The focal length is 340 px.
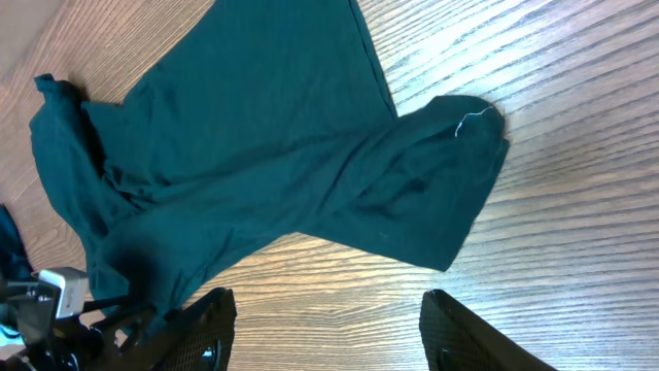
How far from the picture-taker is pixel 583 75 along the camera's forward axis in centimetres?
20.1

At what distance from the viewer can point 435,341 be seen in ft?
0.28

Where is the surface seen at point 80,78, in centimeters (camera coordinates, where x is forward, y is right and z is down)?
(44.4, -33.0, -14.1)

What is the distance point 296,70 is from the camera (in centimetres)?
29.0

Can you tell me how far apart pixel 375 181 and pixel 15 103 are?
24.55 inches

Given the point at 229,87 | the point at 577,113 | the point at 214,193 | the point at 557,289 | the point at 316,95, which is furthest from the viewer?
the point at 214,193

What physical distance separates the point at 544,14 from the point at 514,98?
51 millimetres

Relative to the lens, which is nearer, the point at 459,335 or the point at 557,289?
the point at 459,335

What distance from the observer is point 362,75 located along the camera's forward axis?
0.864 ft

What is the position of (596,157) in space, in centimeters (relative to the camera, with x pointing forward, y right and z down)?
(20.7, 16.9, -1.7)

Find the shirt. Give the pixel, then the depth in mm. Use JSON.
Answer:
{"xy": [257, 154], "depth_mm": 328}

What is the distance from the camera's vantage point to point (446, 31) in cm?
23.1

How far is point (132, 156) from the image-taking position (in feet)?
1.38

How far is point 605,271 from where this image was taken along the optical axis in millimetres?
217

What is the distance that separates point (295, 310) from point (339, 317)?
52 millimetres

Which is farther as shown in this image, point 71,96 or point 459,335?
point 71,96

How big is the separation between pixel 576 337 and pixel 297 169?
24.9 cm

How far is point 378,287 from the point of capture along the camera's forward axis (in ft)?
0.98
